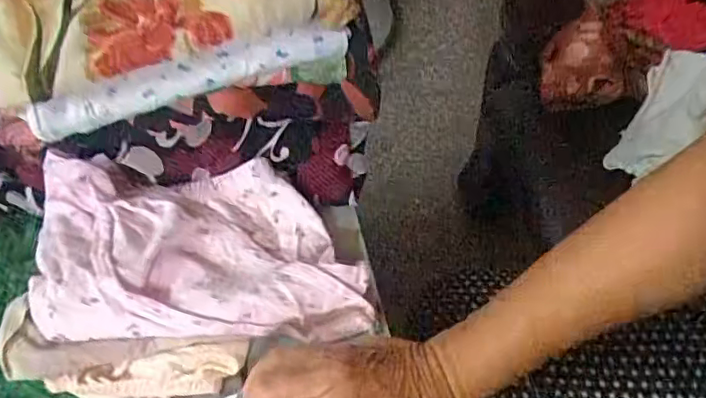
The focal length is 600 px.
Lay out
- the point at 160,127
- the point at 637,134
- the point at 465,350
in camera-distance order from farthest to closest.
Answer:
1. the point at 637,134
2. the point at 160,127
3. the point at 465,350

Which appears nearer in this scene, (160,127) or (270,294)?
(270,294)

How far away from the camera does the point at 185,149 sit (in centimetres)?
46.0

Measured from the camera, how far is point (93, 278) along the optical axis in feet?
1.275

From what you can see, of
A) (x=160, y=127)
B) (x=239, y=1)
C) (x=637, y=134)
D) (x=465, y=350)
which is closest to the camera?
(x=465, y=350)

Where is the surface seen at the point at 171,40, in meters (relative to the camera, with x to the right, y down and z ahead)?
(-0.120, -0.105, 0.398)

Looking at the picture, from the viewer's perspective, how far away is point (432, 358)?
369mm

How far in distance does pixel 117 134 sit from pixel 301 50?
152 millimetres

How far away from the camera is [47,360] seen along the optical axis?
38.2cm

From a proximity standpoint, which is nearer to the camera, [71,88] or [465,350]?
[465,350]

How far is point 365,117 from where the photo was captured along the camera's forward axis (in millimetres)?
480

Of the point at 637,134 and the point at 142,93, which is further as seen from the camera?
the point at 637,134

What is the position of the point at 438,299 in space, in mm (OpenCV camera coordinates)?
(69, 81, 484)

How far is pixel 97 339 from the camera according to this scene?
0.387 metres

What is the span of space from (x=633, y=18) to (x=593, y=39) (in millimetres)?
61

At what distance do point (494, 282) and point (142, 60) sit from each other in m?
0.313

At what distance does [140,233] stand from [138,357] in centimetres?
8.6

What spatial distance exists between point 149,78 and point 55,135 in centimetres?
7.7

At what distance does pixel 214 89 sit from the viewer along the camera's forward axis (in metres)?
0.420

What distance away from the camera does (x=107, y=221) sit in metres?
0.430

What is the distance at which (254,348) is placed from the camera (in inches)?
16.58

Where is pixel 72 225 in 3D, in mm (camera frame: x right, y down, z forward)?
(-202, 19, 433)

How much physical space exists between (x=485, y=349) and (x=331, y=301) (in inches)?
4.26
